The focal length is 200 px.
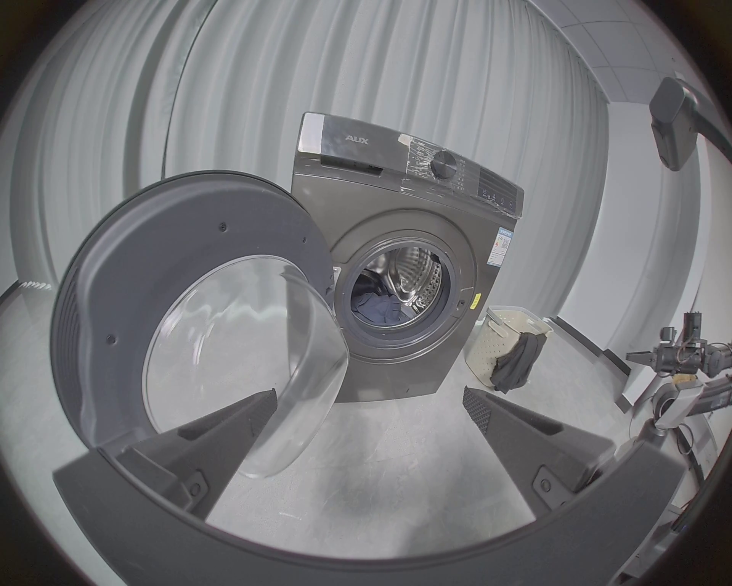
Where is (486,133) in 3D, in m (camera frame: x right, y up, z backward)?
(0.680, 0.897, -0.817)

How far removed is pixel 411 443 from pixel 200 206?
0.810 meters

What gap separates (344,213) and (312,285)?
0.164 metres

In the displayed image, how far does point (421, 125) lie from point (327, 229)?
869mm

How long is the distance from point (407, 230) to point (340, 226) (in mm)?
153

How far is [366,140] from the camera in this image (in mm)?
319

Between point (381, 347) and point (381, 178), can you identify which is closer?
point (381, 178)

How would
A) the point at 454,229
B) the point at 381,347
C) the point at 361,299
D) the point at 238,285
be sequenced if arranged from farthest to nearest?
the point at 361,299
the point at 381,347
the point at 454,229
the point at 238,285

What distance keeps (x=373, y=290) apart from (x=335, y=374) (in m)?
0.523

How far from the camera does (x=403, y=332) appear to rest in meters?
0.623

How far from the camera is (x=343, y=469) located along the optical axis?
0.473 m

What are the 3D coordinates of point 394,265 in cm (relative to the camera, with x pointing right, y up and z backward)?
(11.3, 10.9, -78.3)

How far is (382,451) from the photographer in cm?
54.7

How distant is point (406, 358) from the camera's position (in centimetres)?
62.4

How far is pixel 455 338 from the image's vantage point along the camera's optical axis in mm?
629

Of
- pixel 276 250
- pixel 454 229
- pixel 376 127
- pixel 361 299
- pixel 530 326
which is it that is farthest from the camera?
pixel 530 326

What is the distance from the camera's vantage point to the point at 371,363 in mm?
599

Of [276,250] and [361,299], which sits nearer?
[276,250]

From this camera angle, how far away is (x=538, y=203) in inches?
42.33

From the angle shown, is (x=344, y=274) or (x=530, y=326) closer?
(x=344, y=274)

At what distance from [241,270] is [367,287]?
0.640 metres

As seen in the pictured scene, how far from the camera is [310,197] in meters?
0.356

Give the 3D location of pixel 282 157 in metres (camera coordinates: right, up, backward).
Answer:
(-0.377, 0.614, -0.751)
